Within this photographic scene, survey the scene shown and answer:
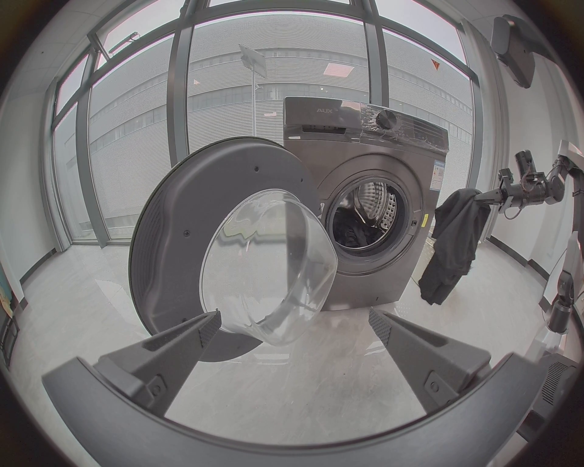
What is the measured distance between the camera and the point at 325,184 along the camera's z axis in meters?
0.453

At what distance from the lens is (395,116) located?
34.1 centimetres

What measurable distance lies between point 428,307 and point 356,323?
1.499 feet

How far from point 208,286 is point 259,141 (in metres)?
0.219

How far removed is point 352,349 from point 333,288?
0.882 feet

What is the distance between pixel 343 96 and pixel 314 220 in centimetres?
116.3

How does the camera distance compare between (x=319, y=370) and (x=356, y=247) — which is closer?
(x=319, y=370)

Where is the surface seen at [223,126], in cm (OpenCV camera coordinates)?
(-50.5, -78.7, 97.5)

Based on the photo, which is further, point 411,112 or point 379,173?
point 411,112

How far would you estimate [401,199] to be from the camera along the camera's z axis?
474 millimetres

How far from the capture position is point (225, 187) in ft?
0.597

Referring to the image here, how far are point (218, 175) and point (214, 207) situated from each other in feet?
0.124

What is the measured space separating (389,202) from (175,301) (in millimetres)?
718

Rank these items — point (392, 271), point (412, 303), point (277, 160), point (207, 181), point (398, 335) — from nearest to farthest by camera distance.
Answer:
point (398, 335)
point (207, 181)
point (277, 160)
point (392, 271)
point (412, 303)

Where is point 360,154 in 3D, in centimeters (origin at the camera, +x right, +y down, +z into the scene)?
(20.3, -22.8, 41.0)

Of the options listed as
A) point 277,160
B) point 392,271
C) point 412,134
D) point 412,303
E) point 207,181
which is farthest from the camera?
point 412,303

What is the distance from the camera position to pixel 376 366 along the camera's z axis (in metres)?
0.445

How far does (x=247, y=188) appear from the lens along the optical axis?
8.31 inches

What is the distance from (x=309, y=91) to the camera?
877 millimetres

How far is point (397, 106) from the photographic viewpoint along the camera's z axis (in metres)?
0.919

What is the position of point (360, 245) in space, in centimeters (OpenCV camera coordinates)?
(29.9, 5.4, 65.0)

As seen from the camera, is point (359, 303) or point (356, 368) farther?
point (359, 303)

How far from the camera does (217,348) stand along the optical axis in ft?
0.717
